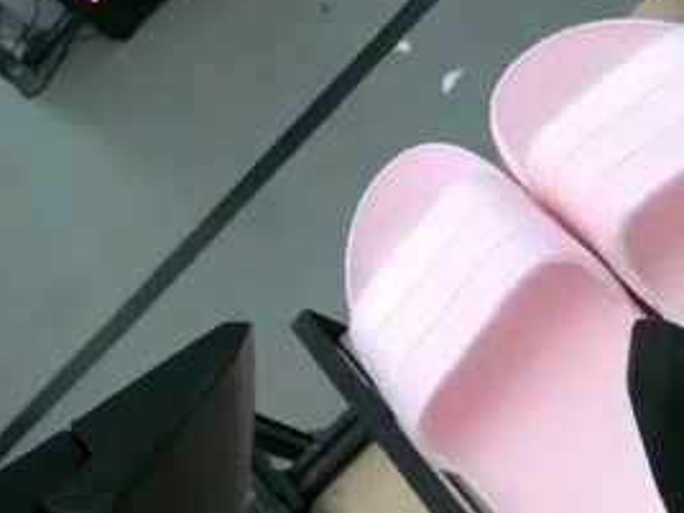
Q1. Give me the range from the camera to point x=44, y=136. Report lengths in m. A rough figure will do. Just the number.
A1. 2.5

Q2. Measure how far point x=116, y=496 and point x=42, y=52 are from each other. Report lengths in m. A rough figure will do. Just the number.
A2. 2.8

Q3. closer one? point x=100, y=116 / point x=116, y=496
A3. point x=116, y=496

